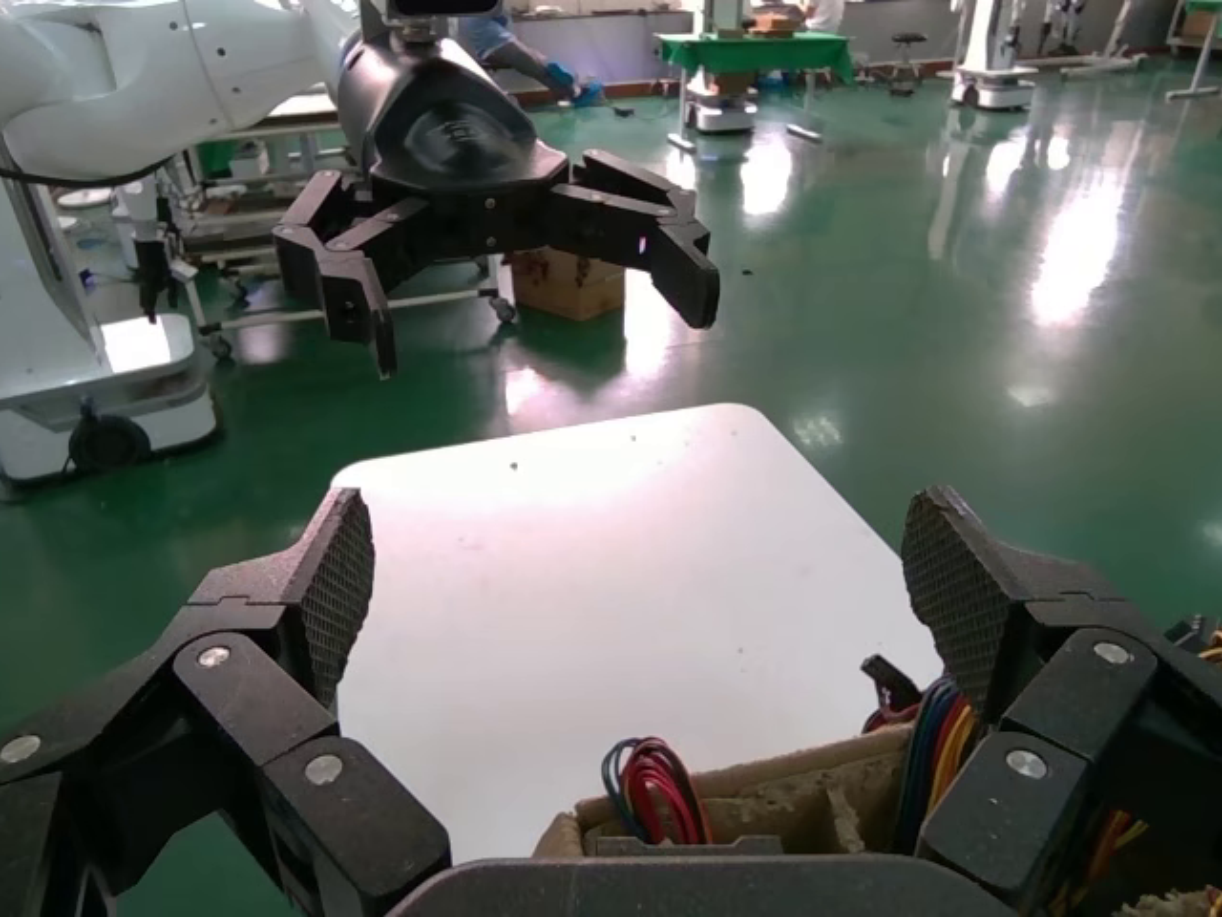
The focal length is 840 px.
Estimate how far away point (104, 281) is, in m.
3.39
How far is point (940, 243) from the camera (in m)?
3.82
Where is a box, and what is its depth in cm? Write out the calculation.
Position in the image: (566, 285)
Edge pixels: (513, 273), (622, 298)
Apparent span = sqrt((622 - 513)^2 + (298 - 273)^2) = 112 px
Actual span ≈ 44.7 cm
Depth = focal length * actual span / apparent span = 840 * 44.7 / 112 = 335.2 cm
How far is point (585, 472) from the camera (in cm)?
101.2
